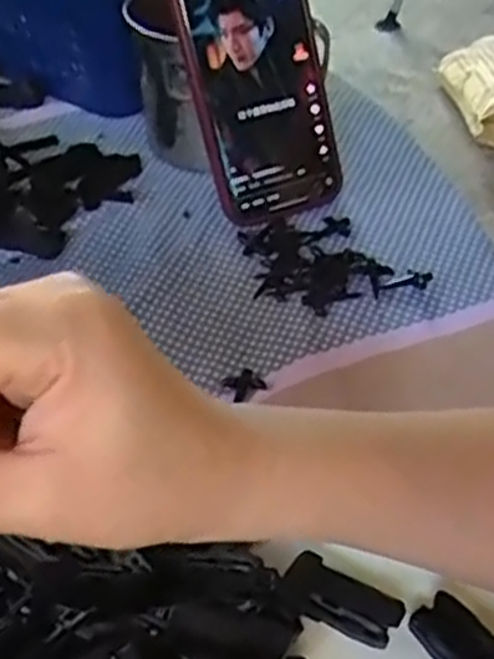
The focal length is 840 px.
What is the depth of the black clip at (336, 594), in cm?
31.8
